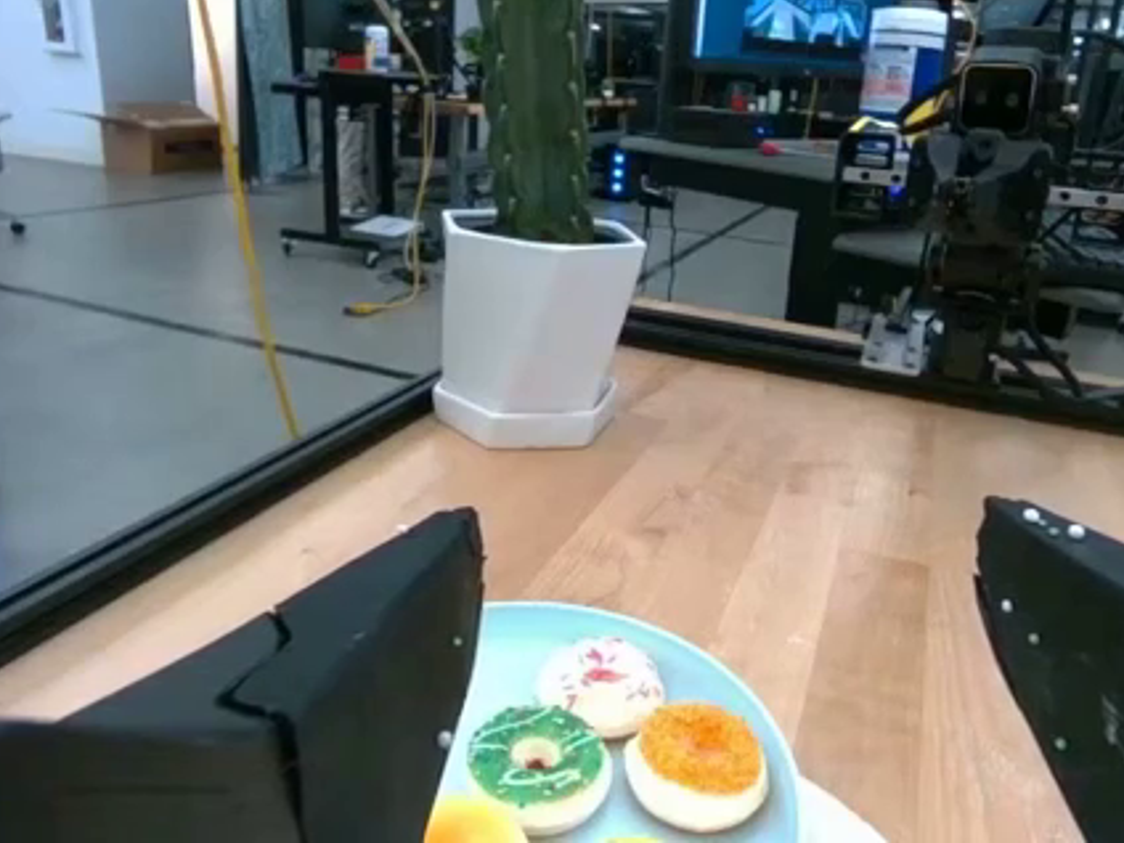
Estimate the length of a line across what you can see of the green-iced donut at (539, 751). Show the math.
Real size ~ 4.5 cm
Edge pixels: (470, 769), (599, 739)
Size in the image = sqrt((599 - 470)**2 + (769 - 739)**2) = 132 px
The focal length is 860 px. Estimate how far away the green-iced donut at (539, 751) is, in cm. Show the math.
Distance = focal length * real size / size in the image = 860 * 4.5 / 132 = 29.3 cm
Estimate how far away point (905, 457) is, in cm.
61.2
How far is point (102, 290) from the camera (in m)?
3.573
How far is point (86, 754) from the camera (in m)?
0.042
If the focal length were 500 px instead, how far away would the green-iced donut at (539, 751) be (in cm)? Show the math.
Distance = focal length * real size / size in the image = 500 * 4.5 / 132 = 17.0 cm
